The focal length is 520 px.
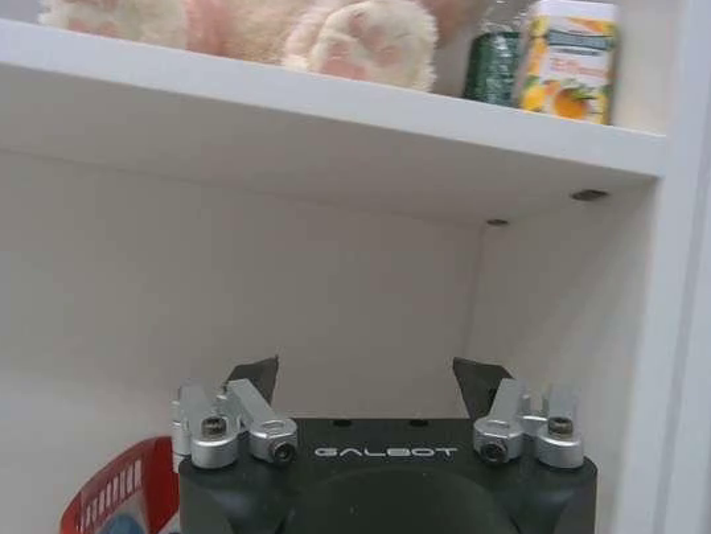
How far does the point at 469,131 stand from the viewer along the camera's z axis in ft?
0.696

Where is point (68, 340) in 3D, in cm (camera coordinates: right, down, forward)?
(-24.4, 6.2, 43.2)

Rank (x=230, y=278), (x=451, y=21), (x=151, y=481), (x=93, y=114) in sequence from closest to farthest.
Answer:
(x=93, y=114) < (x=451, y=21) < (x=151, y=481) < (x=230, y=278)

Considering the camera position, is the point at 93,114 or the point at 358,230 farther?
the point at 358,230

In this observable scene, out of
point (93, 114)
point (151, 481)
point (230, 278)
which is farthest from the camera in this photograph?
point (230, 278)

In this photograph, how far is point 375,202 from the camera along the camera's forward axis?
40.5cm

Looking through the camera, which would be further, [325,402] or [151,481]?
[325,402]

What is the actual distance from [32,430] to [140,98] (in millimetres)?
347

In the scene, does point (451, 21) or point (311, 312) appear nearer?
point (451, 21)

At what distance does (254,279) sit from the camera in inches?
17.53

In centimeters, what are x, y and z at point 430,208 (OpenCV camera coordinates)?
(5.6, -4.4, 38.9)

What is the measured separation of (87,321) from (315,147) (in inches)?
11.48

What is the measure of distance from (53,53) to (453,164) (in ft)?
0.589

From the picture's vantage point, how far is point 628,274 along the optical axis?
0.233m

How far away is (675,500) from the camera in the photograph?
0.218 metres

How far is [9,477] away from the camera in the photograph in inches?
16.81

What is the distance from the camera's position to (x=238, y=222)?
445mm

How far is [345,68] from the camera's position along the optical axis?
235mm

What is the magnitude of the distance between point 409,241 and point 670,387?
262 millimetres

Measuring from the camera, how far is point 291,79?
0.677 ft

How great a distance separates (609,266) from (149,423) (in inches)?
14.76

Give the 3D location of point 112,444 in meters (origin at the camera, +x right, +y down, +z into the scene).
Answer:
(-0.205, 0.151, 0.434)

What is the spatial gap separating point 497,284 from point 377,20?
234 millimetres
